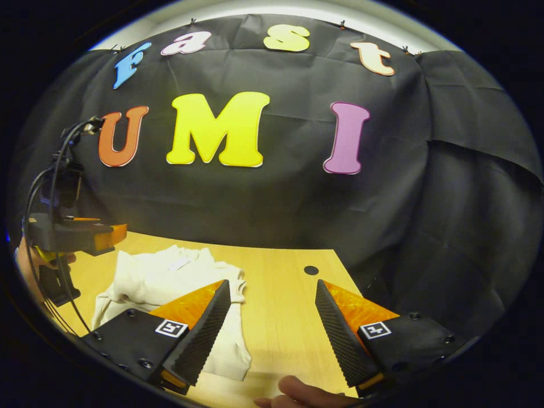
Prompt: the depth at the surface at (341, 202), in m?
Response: 0.745 m

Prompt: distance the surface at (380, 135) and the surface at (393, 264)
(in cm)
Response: 74.7 cm

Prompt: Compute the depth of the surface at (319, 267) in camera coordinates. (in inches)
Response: 26.4 in

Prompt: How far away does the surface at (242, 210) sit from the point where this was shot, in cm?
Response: 73.7 cm

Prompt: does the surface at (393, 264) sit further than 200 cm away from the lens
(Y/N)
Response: N

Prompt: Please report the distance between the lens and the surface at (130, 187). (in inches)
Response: 25.9 in

